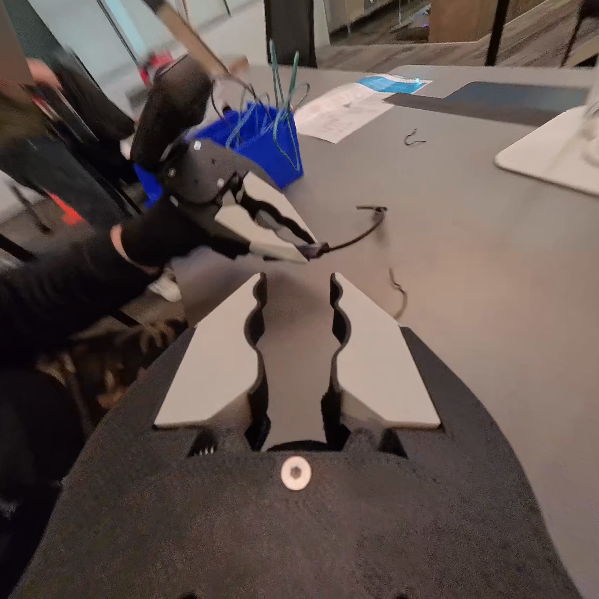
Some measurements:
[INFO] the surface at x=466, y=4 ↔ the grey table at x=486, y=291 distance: 3598 mm.
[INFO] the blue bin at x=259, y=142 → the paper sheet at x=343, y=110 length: 343 mm.
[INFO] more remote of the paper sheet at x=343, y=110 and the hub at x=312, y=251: The paper sheet.
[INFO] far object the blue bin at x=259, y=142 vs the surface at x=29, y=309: The blue bin at x=259, y=142.
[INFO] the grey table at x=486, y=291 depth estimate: 245 mm.
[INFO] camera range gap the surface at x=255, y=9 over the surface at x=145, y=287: 3443 mm.
